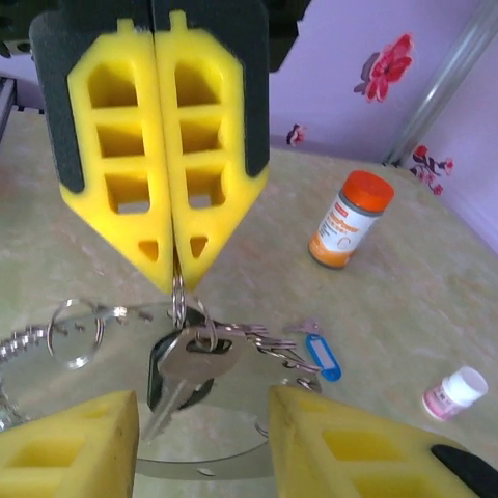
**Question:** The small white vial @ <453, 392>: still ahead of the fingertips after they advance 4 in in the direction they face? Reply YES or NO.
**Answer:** YES

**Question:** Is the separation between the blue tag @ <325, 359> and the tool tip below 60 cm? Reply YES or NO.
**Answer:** YES

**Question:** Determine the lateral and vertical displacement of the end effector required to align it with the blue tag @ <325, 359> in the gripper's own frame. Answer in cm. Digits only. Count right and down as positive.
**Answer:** (+11.9, +17.9)

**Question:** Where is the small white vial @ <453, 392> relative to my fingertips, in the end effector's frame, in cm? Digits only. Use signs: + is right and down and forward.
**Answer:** (+22.1, +18.5, +19.3)

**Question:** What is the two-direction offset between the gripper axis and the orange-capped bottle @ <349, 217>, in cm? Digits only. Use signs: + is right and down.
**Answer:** (+16.4, +7.9)

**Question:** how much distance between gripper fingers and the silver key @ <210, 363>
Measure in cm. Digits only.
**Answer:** 2.1

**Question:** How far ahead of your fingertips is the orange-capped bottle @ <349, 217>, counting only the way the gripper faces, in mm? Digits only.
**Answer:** 341

